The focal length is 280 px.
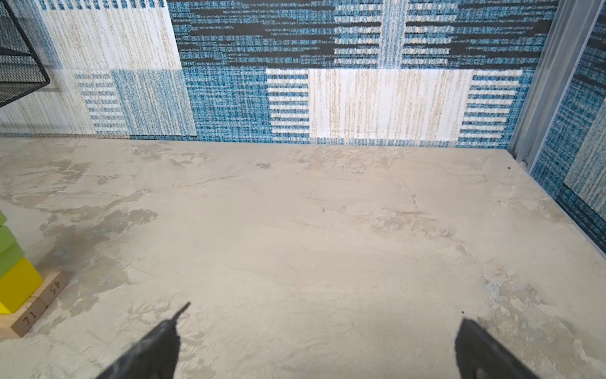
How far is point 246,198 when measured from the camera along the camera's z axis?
36.3 centimetres

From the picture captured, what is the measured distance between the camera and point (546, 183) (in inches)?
16.36

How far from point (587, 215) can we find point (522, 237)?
0.465ft

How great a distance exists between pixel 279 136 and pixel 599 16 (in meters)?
0.465

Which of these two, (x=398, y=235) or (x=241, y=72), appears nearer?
(x=398, y=235)

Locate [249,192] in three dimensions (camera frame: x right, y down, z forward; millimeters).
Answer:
(-68, 3, 371)

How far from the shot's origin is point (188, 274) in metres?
0.275

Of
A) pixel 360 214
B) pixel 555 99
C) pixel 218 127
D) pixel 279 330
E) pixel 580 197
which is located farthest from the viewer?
pixel 218 127

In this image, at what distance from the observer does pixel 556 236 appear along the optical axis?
0.285m

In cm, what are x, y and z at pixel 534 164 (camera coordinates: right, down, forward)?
(37.3, -3.8, 43.6)

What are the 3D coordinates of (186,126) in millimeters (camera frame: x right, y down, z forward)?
(-212, -109, 531)

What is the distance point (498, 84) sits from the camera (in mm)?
417

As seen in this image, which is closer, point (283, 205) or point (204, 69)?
point (283, 205)

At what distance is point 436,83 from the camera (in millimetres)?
432

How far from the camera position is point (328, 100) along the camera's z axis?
1.549 ft

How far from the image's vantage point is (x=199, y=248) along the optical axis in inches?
11.82

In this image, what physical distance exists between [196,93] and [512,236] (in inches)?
19.61

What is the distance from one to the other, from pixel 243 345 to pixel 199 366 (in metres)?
0.032

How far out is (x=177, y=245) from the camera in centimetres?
30.6

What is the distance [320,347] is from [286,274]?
0.229 feet

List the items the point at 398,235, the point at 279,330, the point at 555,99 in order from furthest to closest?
the point at 555,99 > the point at 398,235 > the point at 279,330

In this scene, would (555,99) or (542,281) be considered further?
(555,99)

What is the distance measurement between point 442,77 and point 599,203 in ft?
0.818
